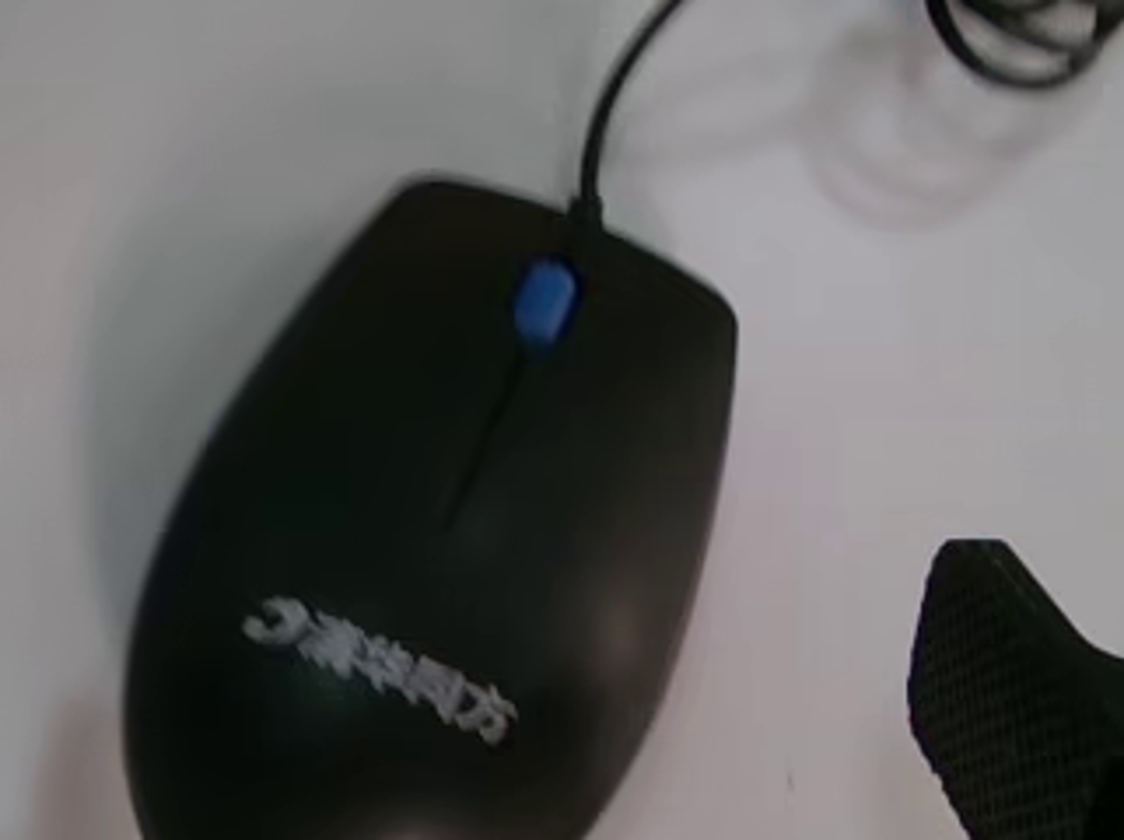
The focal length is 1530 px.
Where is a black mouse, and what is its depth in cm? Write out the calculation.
Location: (435, 544)
Edge pixels: (188, 487), (656, 700)
Apparent span = √((656 - 188)² + (700 - 487)²) = 514 px
Actual span ≈ 5.6 cm
Distance = focal length × actual span / apparent span = 1530 × 5.6 / 514 = 16.7 cm
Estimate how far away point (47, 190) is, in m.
0.215
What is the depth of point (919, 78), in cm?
23.9
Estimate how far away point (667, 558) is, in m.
0.171
